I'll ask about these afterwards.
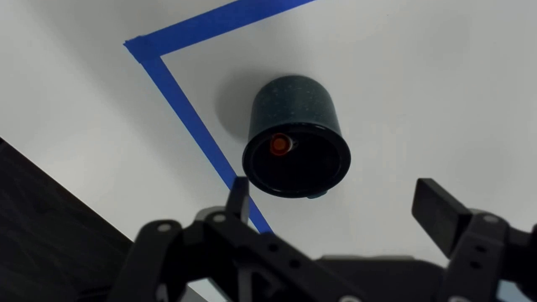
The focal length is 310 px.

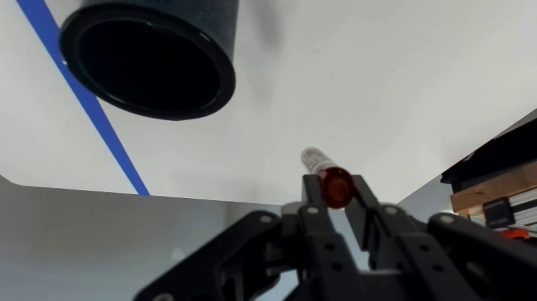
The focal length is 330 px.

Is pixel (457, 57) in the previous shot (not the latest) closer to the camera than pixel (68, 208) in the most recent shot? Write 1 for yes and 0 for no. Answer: 1
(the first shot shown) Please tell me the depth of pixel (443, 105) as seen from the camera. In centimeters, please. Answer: 35.6
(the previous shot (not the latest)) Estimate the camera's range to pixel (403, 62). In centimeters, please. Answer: 32.1
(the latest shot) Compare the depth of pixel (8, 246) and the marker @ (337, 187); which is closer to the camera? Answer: marker @ (337, 187)
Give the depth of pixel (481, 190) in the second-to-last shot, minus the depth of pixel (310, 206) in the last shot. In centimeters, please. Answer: 32.5
